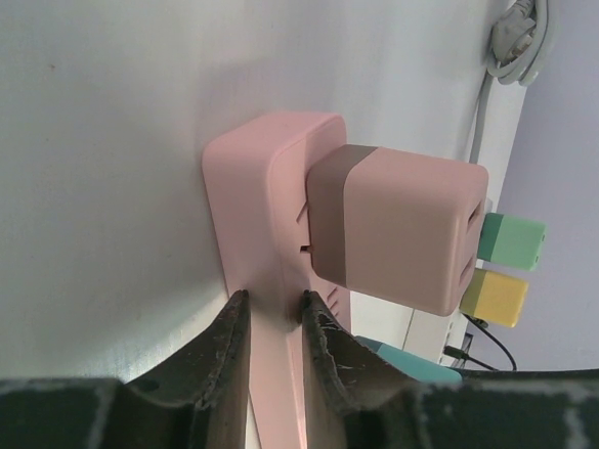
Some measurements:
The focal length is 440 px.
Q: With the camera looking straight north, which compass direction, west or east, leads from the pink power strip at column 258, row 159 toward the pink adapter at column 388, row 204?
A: east
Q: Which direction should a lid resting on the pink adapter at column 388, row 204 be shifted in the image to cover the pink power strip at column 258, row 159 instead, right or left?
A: left
